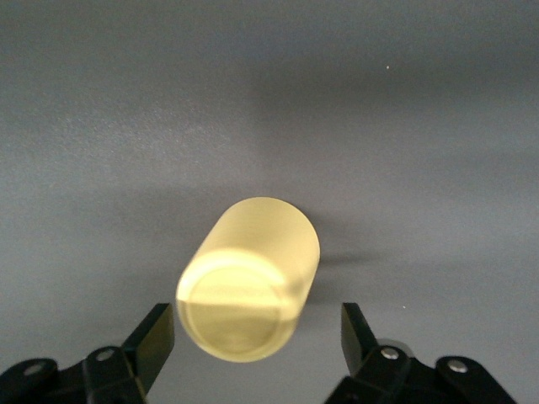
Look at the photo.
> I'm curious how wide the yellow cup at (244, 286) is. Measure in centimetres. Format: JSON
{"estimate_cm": 6}
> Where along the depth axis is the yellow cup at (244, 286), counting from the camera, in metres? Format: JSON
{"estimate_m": 0.14}
